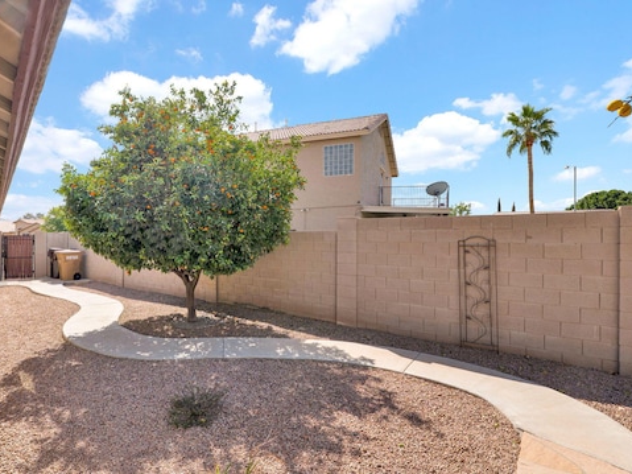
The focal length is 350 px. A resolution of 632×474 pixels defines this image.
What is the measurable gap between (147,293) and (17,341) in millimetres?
5699

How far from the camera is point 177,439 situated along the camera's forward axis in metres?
3.57

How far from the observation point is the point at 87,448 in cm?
334

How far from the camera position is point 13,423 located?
145 inches

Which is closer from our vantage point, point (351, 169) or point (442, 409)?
point (442, 409)

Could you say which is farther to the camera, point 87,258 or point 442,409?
point 87,258

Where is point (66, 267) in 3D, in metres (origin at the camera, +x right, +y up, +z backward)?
(-11.51, -1.40, -15.17)

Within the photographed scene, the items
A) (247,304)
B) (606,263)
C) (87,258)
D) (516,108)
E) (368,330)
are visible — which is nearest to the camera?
(606,263)

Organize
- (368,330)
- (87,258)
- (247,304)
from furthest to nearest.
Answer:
(87,258) → (247,304) → (368,330)

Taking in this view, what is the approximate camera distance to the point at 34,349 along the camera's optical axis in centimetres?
610

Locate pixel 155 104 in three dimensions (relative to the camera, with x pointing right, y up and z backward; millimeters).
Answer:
(-3273, 2666, -6846)

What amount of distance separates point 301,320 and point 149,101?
235 inches

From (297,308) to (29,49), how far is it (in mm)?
7916

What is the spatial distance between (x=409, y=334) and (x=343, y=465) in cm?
453

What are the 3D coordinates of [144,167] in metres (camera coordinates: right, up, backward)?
(-3.27, 1.32, -6.40)

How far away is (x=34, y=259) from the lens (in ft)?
53.5

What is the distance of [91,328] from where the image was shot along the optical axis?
7.43m

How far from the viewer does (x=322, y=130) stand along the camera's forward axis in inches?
703

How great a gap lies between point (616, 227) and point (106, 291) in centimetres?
1428

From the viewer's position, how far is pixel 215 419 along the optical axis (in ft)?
13.0

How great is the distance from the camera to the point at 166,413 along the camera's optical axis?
4.02m

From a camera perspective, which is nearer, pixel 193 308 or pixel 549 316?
pixel 549 316

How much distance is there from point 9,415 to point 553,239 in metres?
8.17
